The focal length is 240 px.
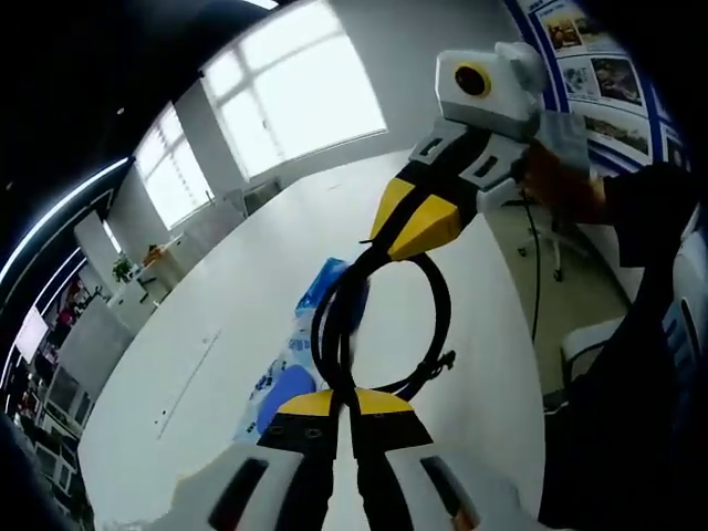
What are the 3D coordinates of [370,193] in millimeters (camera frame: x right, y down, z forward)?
(73, -331, 836)

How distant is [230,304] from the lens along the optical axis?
1.757ft

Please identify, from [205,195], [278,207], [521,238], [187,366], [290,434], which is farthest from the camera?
[205,195]

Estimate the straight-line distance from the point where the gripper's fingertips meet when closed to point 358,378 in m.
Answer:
0.169

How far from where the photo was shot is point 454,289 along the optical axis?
0.337 meters

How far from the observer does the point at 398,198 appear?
0.140 meters

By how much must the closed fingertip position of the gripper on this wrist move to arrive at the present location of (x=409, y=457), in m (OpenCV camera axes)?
(0.019, 0.000, -0.073)

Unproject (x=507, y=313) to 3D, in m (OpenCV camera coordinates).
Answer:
(0.213, 0.044, 0.266)

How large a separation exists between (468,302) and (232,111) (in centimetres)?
295.6

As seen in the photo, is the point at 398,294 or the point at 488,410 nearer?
the point at 488,410

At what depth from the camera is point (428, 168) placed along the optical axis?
141mm

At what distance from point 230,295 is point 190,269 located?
9.708 ft

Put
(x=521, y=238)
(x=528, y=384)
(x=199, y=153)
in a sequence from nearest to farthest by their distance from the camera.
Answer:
(x=528, y=384), (x=521, y=238), (x=199, y=153)

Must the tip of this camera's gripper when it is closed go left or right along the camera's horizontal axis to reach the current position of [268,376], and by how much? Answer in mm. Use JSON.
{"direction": "left", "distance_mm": 118}

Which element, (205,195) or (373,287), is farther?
(205,195)

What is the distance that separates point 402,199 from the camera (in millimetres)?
139

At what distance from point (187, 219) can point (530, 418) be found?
435.4 cm

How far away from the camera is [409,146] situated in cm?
182.4

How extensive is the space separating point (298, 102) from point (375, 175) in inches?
62.61

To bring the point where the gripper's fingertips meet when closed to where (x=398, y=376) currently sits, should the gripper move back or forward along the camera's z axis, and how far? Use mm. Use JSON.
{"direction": "forward", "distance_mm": 136}

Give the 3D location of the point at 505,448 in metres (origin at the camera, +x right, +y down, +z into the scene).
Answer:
(0.150, 0.163, 0.146)

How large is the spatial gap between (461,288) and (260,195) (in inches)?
88.05

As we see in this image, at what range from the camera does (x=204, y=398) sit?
0.316 meters

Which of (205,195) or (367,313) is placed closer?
(367,313)

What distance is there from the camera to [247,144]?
7.149ft

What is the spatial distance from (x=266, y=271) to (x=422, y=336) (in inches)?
18.11

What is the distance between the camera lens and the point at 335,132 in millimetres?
1930
